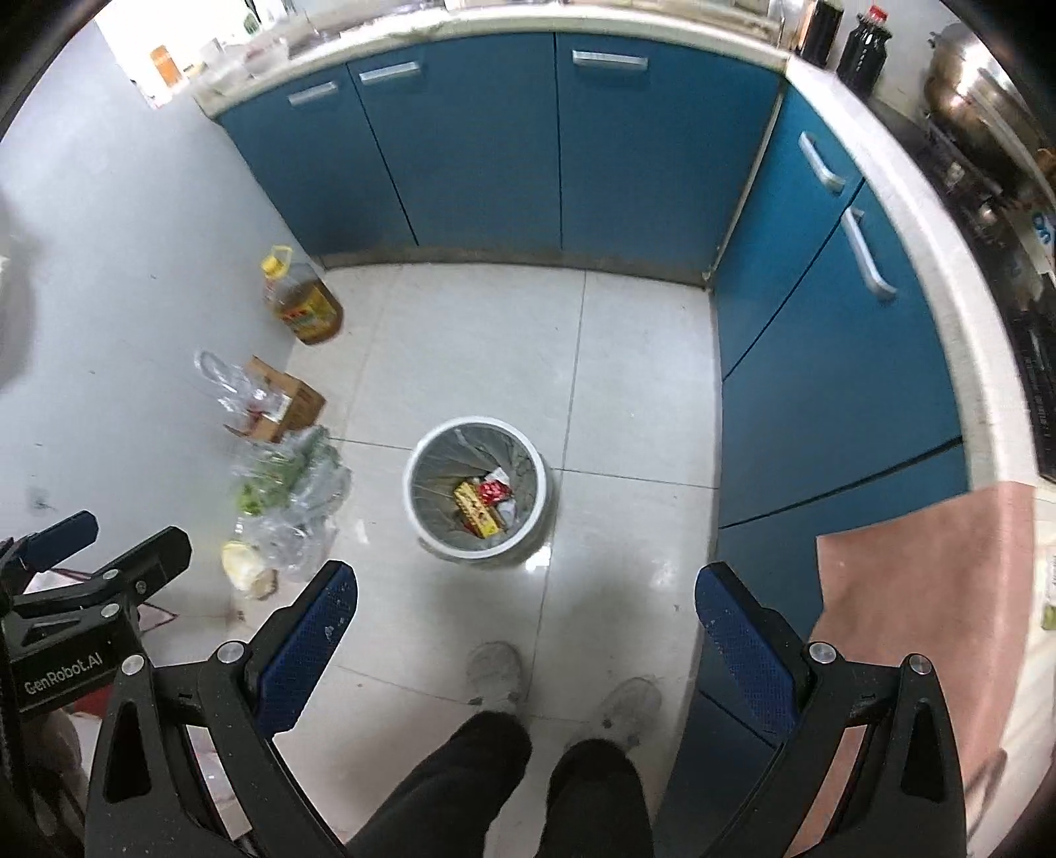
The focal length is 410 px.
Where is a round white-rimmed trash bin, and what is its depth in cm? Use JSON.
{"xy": [463, 448], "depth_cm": 76.5}
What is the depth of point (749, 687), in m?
0.071
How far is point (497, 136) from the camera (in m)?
0.660
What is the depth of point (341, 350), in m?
1.098
